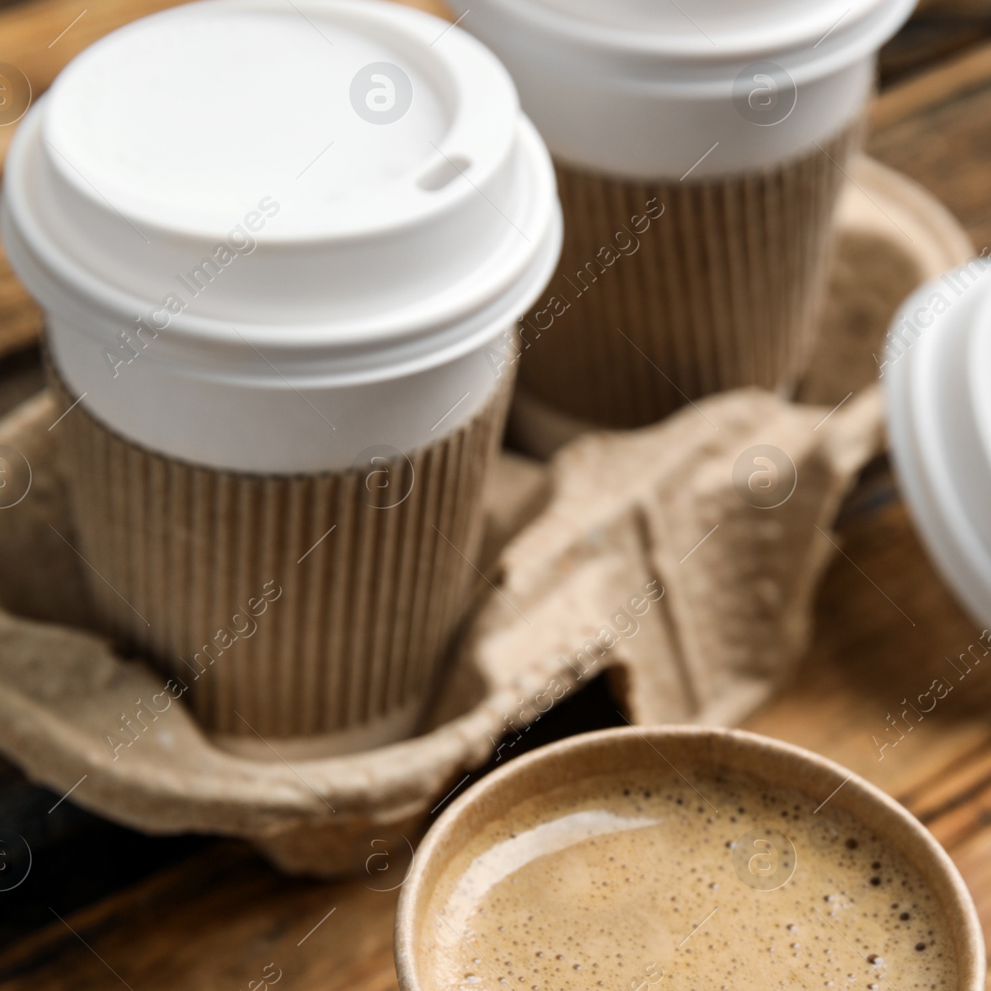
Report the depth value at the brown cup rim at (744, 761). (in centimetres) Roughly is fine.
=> Estimated at 40 centimetres.
